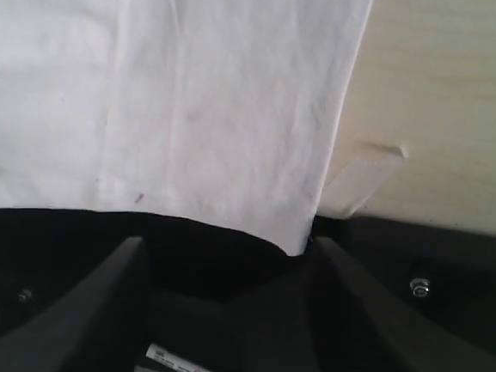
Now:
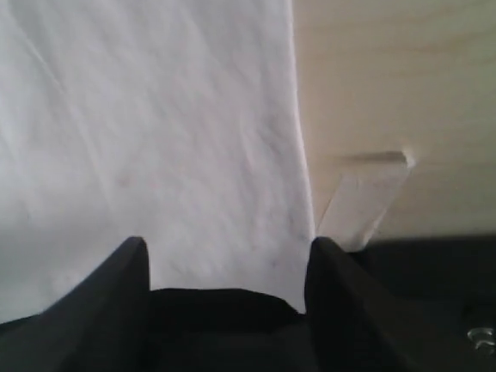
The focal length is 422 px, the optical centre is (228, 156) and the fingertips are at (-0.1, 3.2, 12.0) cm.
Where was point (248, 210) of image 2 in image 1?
[276, 164]
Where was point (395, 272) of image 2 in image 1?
[370, 234]
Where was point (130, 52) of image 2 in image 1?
[240, 21]
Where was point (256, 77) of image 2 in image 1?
[325, 65]
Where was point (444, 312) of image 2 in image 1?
[397, 267]
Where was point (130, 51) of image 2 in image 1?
[241, 20]
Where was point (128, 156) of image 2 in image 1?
[204, 98]
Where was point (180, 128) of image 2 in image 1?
[253, 86]
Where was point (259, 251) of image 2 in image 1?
[271, 201]
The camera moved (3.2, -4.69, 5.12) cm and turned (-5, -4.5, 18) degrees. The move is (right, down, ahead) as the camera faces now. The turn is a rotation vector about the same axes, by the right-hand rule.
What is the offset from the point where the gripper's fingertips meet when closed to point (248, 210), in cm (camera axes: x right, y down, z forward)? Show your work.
In image 1: (276, 164)
Lens distortion: small
Without the rotation = (276, 164) rotated by (5, 4.5, -18) degrees = (304, 107)
Disparity in y = 107 - 210 = -103 px
Pixels from centre = 107 - 156 = -49 px
Depth = (focal length · move down - pixels from centre · move ahead) / disparity = (422 · (-4.69) - (-49) · 5.12) / (-103) = (-1979.18 - (-250.88)) / (-103) = -1728.3 / (-103) = 16.8 cm
Right of the camera = (x - centre x) · depth / focal length = (248 - 228) · 16.8 / 422 = 0.8 cm
Down from the camera = (y - centre y) · depth / focal length = (210 - 156) · 16.8 / 422 = 2.1 cm
From the fingertips = (right, down, depth) - fingertips = (0.8, 2.1, 16.8) - (-0.1, 3.2, 12.0) = (0.9, -1.1, 4.8) cm
Between the fingers? no
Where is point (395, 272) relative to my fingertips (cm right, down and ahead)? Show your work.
In image 1: (370, 234)
Lens distortion: small
Without the rotation = (370, 234) rotated by (5, 4.5, -18) degrees = (418, 145)
Disparity in y = 145 - 272 = -127 px
Pixels from centre = 145 - 156 = -11 px
Depth = (focal length · move down - pixels from centre · move ahead) / disparity = (422 · (-4.69) - (-11) · 5.12) / (-127) = (-1979.18 - (-56.32)) / (-127) = -1922.86 / (-127) = 15.1 cm
Right of the camera = (x - centre x) · depth / focal length = (395 - 228) · 15.1 / 422 = 6.0 cm
Down from the camera = (y - centre y) · depth / focal length = (272 - 156) · 15.1 / 422 = 4.2 cm
From the fingertips = (right, down, depth) - fingertips = (6.0, 4.2, 15.1) - (-0.1, 3.2, 12.0) = (6.1, 1.0, 3.1) cm
Between the fingers? no
